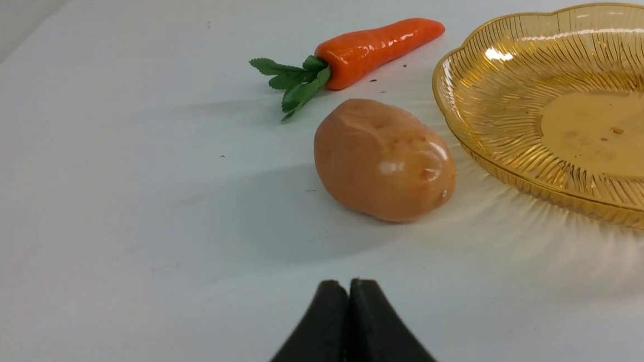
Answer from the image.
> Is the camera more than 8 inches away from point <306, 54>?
yes
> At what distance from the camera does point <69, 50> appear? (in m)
about 0.514 meters
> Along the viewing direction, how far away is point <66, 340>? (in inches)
about 10.0 inches
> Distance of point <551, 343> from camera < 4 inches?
no
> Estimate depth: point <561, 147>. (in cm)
about 33.0 centimeters
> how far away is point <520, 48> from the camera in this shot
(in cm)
about 39.2 centimeters
